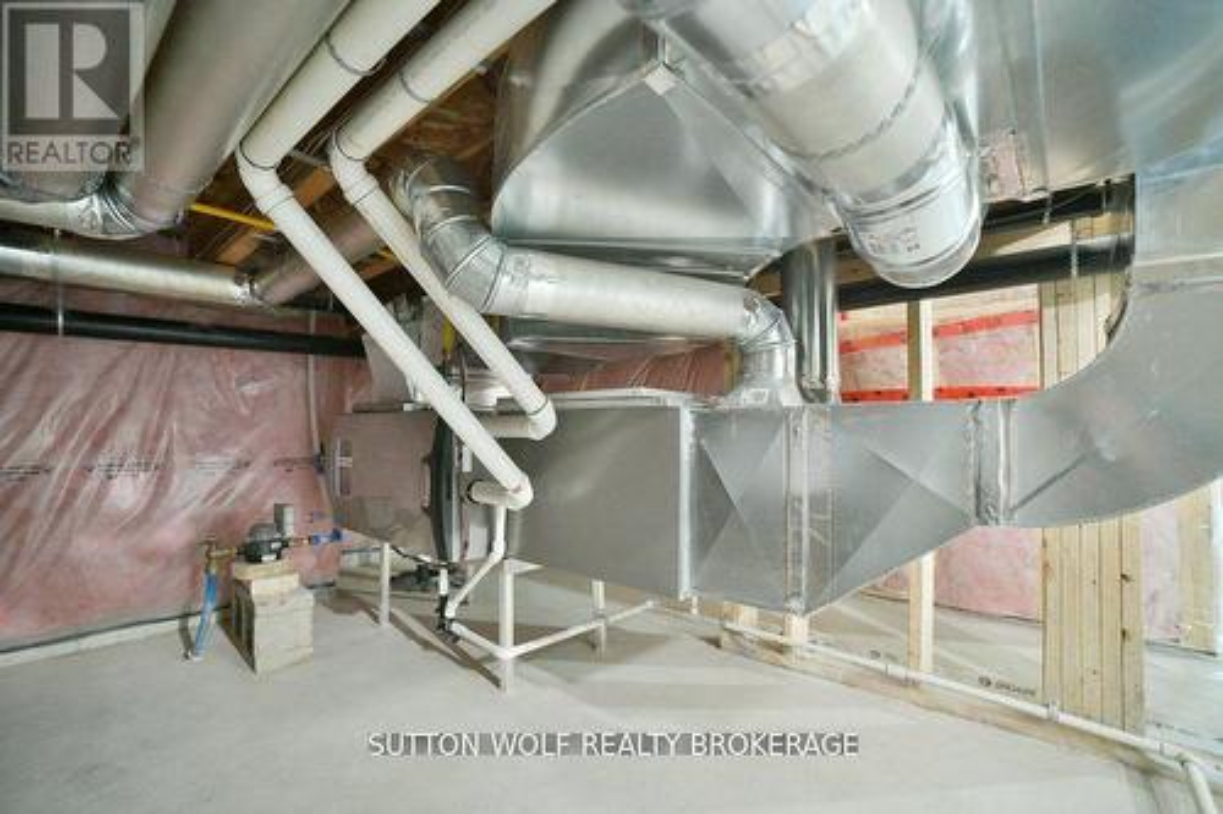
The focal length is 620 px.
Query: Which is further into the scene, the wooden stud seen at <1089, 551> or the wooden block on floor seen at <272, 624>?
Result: wooden block on floor
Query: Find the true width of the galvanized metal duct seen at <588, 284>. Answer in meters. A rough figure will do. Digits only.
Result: 0.16
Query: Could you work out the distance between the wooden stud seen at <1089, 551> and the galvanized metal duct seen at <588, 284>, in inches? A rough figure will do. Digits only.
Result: 78
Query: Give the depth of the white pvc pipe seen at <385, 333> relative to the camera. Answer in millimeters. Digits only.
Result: 1750
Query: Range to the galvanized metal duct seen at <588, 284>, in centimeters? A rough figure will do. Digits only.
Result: 164
